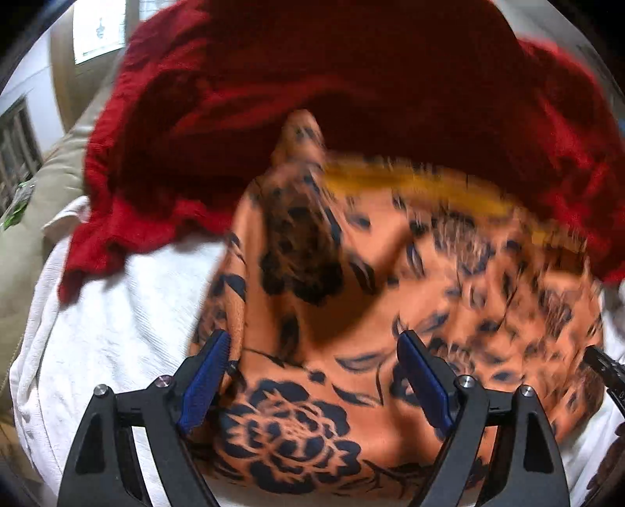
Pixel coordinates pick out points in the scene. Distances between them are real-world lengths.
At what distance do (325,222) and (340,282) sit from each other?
0.110ft

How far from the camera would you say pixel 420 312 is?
5.19 inches

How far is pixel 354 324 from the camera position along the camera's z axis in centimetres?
13.1

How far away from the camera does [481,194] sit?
0.192 meters

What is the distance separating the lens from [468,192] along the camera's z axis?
0.631 ft

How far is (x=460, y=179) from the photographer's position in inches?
7.82

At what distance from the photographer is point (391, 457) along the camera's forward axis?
0.081m

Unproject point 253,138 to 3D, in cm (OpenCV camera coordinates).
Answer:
(-6.0, -13.7, 21.8)

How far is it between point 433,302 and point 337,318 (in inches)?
2.44

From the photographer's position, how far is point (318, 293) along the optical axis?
0.131 m

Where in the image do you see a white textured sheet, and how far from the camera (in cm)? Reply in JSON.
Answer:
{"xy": [117, 335], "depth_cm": 13.1}

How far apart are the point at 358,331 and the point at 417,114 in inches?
9.52

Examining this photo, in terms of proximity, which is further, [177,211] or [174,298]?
[177,211]

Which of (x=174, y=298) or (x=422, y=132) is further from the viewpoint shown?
(x=422, y=132)

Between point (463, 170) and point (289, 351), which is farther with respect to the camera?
point (463, 170)

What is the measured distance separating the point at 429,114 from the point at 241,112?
209mm

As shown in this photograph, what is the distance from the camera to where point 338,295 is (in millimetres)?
131

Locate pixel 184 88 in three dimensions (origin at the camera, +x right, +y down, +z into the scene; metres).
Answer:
(-0.143, -0.203, 0.183)

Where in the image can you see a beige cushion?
(43, 203)
